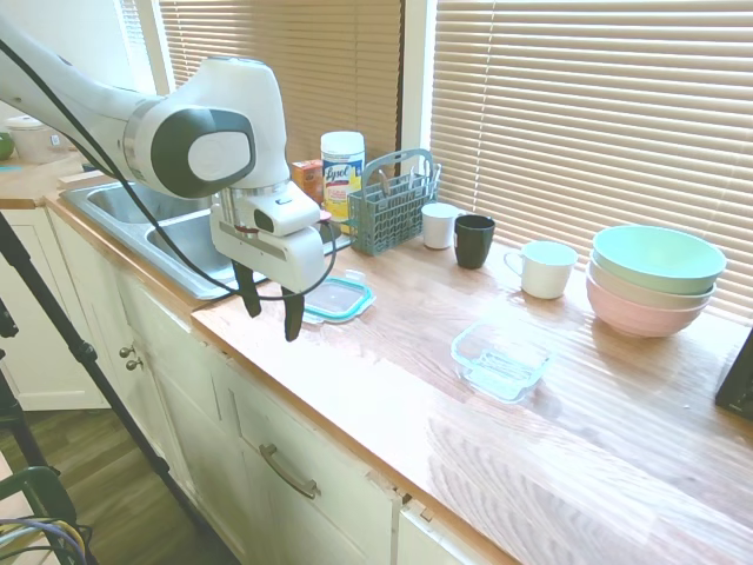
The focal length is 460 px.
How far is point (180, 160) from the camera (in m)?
0.424
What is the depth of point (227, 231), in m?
0.622
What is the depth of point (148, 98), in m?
0.455
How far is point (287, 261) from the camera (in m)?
0.553
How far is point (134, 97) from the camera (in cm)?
46.5
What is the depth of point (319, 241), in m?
0.549
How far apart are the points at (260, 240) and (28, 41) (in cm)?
28.5
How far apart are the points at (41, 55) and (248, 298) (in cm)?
36.4
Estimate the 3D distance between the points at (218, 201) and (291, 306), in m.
0.173
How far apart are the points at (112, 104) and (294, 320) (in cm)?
32.3
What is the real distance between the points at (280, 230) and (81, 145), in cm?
21.7
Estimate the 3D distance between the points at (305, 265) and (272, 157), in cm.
12.9
